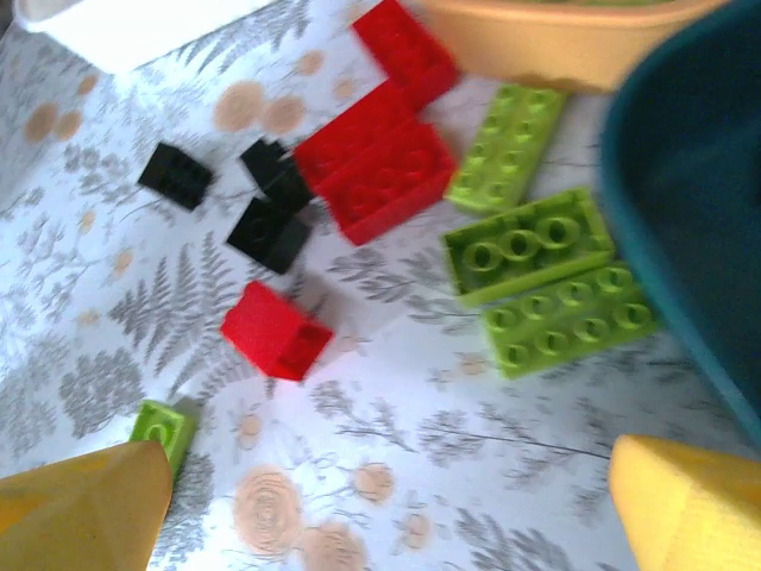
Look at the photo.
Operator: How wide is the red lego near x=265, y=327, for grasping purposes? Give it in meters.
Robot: 0.032
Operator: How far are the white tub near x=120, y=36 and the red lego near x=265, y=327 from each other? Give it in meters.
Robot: 0.262
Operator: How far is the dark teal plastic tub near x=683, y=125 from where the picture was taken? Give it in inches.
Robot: 7.2
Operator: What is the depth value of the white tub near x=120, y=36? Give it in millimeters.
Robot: 327
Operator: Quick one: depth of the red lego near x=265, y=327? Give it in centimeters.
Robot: 21.7
